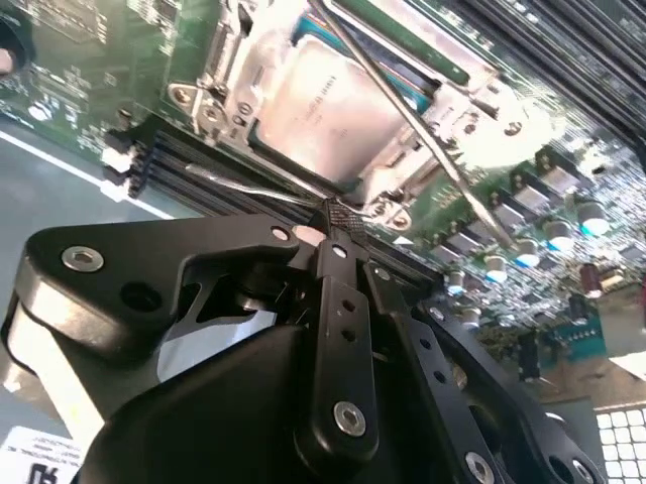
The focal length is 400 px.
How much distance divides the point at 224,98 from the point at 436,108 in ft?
0.22

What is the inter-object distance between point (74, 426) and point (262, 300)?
0.05 metres

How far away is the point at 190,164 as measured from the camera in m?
0.16

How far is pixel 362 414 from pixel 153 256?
0.05m

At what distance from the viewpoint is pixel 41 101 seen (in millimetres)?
157

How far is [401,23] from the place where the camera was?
103mm

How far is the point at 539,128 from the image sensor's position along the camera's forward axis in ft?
0.39

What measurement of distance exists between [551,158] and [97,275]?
0.13 m

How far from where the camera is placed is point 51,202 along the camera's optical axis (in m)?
0.16

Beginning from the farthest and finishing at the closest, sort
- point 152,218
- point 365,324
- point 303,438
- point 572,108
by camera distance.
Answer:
point 152,218 > point 572,108 > point 365,324 > point 303,438

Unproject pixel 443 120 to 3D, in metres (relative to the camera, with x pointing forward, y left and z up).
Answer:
(0.116, -0.035, 0.035)

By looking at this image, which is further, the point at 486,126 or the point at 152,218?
the point at 152,218

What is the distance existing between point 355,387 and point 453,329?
0.05 m

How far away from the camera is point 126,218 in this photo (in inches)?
6.92

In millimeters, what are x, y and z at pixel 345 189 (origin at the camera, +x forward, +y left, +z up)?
(147, -9, 19)

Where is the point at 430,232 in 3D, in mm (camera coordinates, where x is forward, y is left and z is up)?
(163, -44, 4)

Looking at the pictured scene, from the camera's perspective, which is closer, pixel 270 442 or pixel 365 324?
pixel 270 442

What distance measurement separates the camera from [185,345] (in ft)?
0.54

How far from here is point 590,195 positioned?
13.1 cm

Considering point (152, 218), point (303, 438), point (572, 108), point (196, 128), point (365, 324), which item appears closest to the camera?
point (303, 438)

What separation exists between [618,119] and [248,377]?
0.388ft

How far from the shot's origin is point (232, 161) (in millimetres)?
158
